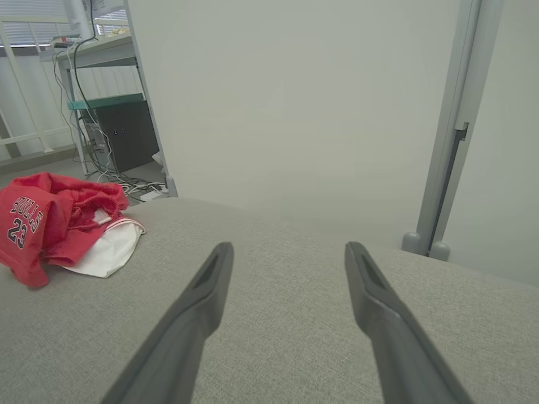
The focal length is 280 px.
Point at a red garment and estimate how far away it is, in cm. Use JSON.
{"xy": [42, 225], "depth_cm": 33.5}
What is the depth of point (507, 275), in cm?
57.4
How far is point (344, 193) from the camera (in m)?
0.74
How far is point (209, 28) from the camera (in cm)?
76.2
